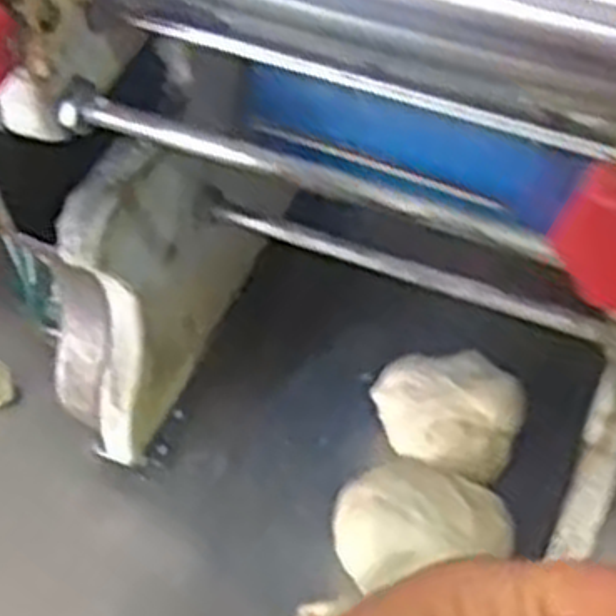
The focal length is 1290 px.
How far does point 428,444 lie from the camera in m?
0.61

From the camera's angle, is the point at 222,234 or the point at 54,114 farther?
the point at 222,234

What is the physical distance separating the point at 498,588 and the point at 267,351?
416 millimetres

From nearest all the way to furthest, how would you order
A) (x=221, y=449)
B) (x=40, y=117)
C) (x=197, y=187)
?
(x=40, y=117)
(x=197, y=187)
(x=221, y=449)

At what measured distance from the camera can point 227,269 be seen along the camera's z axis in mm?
643

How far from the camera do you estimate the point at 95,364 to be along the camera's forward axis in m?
0.59

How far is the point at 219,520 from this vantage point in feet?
2.05

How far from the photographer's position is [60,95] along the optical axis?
17.25 inches

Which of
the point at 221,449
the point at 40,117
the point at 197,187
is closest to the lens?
the point at 40,117

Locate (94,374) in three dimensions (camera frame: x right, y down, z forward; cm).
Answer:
(-9.9, 3.1, 59.3)

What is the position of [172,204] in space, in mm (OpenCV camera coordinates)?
(-59, -44, 562)

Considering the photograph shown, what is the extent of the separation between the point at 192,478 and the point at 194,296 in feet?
0.31

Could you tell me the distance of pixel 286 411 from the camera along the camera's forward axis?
0.66 meters

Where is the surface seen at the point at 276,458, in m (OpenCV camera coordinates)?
(-0.016, 0.075, 0.639)

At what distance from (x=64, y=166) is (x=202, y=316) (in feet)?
0.50

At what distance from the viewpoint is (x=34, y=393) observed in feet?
2.20

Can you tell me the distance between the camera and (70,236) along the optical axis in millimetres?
503

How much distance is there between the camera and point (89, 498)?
2.123 ft

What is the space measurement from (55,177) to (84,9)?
0.09 metres

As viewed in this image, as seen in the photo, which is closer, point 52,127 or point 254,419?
point 52,127

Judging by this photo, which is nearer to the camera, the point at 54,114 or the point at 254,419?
the point at 54,114

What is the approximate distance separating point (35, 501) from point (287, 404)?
141 millimetres

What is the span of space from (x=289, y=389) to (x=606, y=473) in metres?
0.20
